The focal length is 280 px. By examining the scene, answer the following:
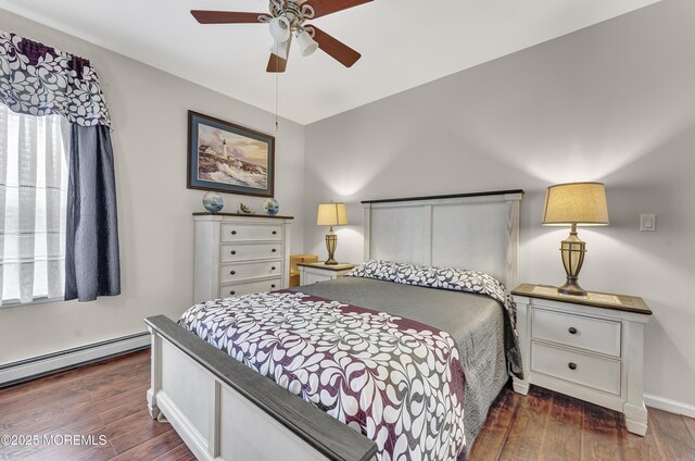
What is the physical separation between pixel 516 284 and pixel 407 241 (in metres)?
1.01

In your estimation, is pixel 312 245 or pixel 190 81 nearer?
pixel 190 81

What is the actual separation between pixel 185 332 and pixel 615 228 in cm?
278

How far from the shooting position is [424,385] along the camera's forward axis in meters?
1.01

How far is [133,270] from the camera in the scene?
8.31 feet

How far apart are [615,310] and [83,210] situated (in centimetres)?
366

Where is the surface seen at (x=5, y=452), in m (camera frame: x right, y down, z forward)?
(-1.63, 1.06, 1.36)

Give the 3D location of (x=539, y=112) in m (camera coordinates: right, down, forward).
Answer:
(1.53, -0.94, 2.26)

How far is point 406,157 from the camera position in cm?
303

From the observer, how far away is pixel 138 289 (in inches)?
101

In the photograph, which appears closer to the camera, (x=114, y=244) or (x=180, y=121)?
(x=114, y=244)

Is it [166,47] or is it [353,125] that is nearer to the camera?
[166,47]

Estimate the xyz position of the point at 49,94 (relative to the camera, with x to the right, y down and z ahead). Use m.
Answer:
(-2.11, -0.97, 2.02)

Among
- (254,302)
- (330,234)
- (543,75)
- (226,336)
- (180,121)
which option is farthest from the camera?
(330,234)

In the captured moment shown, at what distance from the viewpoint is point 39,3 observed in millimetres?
1907

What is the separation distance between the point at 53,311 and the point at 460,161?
140 inches

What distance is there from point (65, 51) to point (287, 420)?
3.03 m

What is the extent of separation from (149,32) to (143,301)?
224 cm

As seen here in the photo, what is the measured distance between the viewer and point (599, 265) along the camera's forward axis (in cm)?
201

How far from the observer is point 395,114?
3105 millimetres

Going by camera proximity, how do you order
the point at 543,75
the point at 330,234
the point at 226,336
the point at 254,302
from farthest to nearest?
the point at 330,234 > the point at 543,75 > the point at 254,302 > the point at 226,336

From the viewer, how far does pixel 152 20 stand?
2.06m

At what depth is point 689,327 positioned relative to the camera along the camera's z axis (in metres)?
1.75
